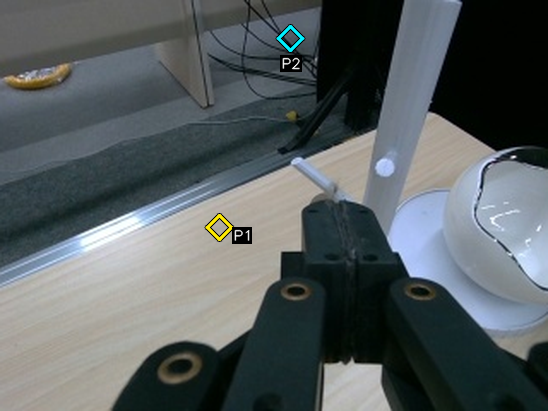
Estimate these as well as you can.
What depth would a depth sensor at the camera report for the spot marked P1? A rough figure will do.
Approximately 397 millimetres.
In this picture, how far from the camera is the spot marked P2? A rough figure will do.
Approximately 1867 millimetres.
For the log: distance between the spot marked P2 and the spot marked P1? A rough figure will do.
Approximately 1710 millimetres.
